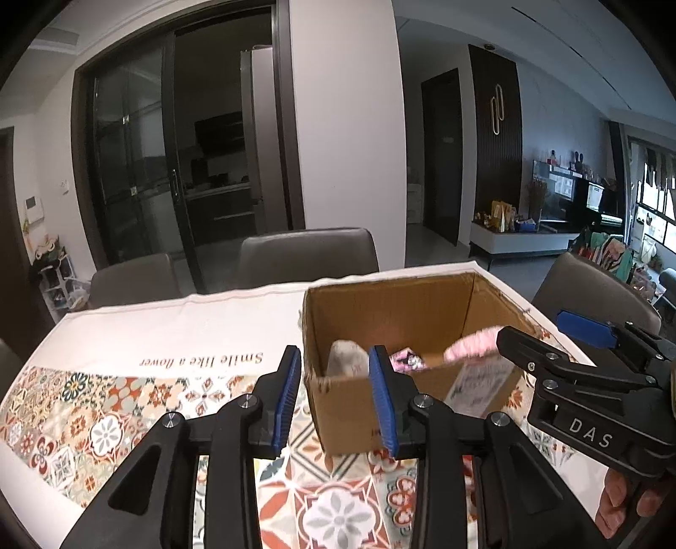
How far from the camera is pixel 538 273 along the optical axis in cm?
206.9

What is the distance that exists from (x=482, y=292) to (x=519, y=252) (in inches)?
96.18

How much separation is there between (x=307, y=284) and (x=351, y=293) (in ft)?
1.086

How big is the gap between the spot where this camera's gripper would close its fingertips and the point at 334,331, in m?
0.209

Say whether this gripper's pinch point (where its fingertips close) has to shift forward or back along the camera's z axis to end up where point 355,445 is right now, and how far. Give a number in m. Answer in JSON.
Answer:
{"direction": "forward", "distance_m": 0.112}

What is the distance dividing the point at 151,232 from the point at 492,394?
1.847m

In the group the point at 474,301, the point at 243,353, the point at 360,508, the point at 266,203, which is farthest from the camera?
the point at 266,203

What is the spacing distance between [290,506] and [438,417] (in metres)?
0.248

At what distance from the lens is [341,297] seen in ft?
1.034

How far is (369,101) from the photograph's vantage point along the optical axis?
3.601 ft

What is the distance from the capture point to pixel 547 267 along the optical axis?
216.0 centimetres

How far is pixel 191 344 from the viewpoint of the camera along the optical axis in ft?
1.477

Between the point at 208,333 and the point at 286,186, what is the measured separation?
1.050 metres

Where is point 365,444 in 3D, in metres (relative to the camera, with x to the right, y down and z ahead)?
(0.033, 0.171, 0.245)

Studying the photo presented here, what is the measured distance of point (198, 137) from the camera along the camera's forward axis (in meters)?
2.666

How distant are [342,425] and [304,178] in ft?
4.177

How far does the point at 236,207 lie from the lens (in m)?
2.988

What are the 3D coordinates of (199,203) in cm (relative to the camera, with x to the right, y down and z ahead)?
(-174.5, -108.3, 289.8)

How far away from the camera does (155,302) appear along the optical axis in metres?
0.605

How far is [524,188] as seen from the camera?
7.070ft

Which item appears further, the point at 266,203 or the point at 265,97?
the point at 266,203

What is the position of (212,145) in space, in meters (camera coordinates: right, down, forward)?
(-1.626, -1.886, 2.788)

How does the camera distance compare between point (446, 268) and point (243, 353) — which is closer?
point (243, 353)

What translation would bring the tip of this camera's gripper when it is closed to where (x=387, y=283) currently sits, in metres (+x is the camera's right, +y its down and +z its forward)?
(0.064, -0.039, 0.183)

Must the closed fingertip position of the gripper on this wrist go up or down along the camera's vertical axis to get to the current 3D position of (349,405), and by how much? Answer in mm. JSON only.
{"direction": "down", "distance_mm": 62}

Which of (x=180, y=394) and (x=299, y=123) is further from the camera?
(x=299, y=123)

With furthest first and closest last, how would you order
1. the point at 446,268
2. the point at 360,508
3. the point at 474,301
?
the point at 446,268, the point at 474,301, the point at 360,508
